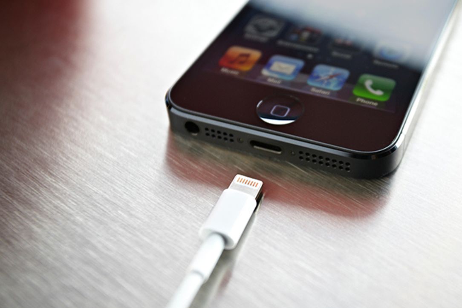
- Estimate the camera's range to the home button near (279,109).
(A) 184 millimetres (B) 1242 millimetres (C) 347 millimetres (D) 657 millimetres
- A
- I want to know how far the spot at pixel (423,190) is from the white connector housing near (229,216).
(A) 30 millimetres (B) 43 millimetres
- B
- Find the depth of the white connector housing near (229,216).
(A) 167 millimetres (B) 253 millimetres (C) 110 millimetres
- A
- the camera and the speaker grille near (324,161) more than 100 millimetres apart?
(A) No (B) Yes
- B
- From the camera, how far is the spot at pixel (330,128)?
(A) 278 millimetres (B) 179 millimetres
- B
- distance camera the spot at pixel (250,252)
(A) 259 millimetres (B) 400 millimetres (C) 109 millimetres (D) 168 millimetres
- D
